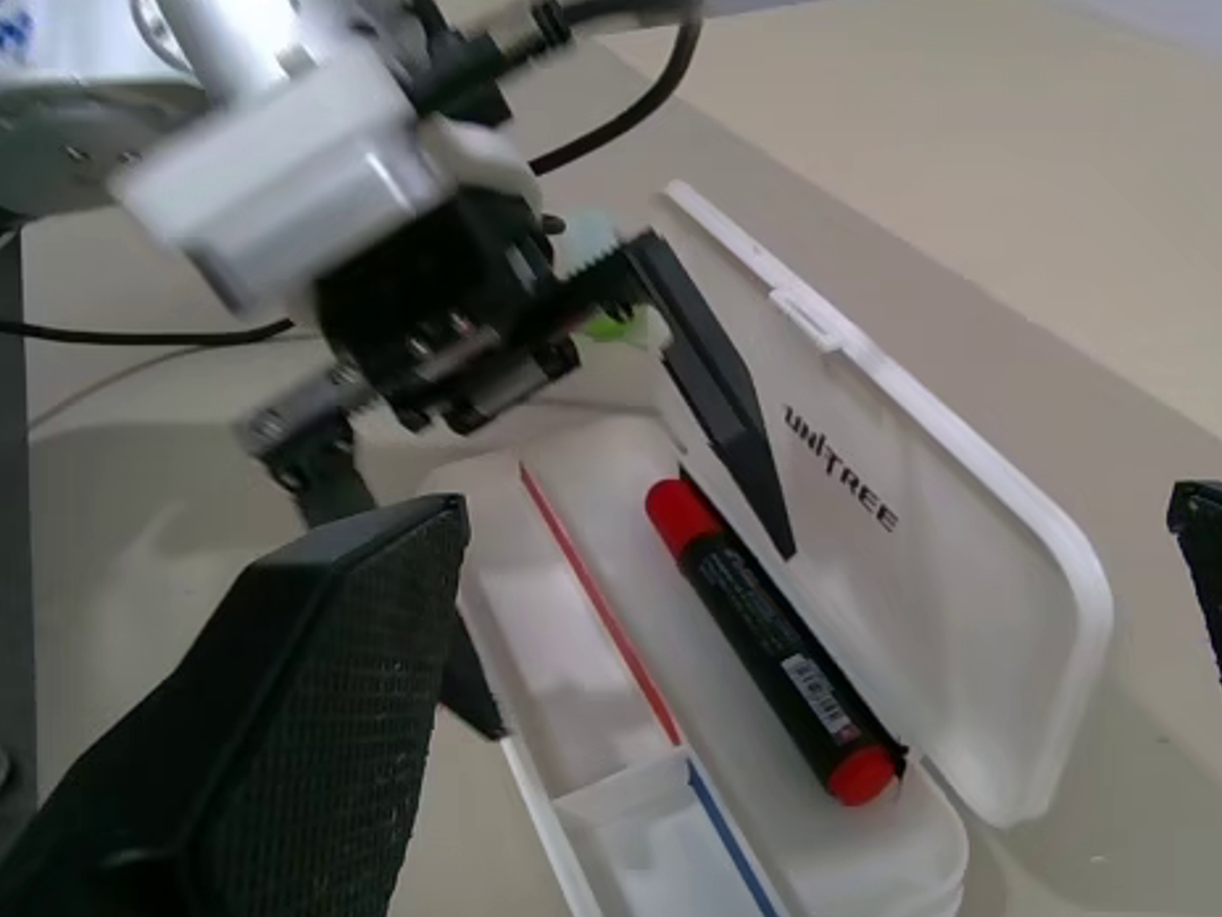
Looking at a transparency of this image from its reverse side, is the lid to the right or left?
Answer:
left
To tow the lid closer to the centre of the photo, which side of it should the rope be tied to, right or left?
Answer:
left
